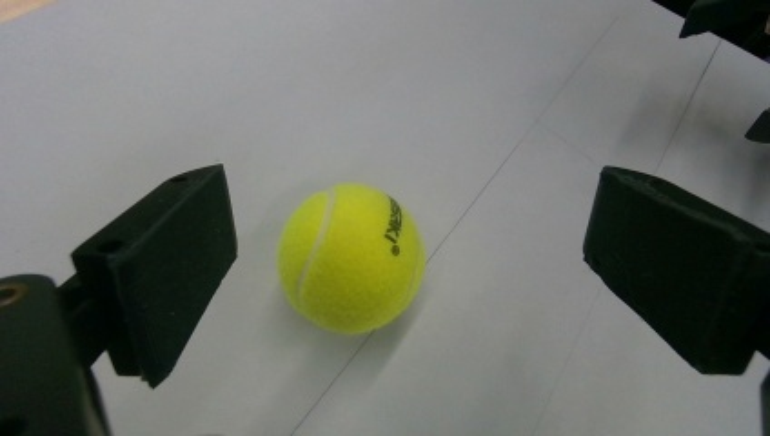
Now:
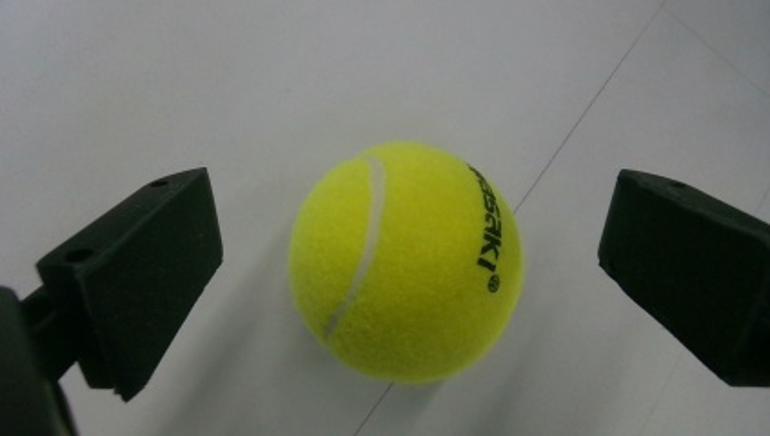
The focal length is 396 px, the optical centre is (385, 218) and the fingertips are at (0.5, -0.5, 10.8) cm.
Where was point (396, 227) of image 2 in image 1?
[339, 216]
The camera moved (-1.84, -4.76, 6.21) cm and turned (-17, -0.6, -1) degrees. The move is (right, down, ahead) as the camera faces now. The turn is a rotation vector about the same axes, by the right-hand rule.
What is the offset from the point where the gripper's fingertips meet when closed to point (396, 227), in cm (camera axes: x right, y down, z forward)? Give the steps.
Match in image 1: (339, 216)
Lens distortion: small
Corrected for the turn = (339, 216) rotated by (17, 0.6, 1) degrees = (342, 94)
Shift in y = 94 - 227 = -133 px
Pixels from centre = 94 - 218 = -124 px
Depth = (focal length × move down - pixels from centre × move ahead) / shift = (396 × (-4.76) - (-124) × 6.21) / (-133) = (-1884.96 - (-770.04)) / (-133) = -1114.92 / (-133) = 8.4 cm
Right of the camera = (x - centre x) × depth / focal length = (396 - 385) × 8.4 / 396 = 0.2 cm
Down from the camera = (y - centre y) × depth / focal length = (227 - 218) × 8.4 / 396 = 0.2 cm
Offset = (right, down, depth) - fingertips = (0.2, 0.2, 8.4) - (0.5, -0.5, 10.8) = (-0.3, 0.7, -2.4) cm
Between the fingers? maybe
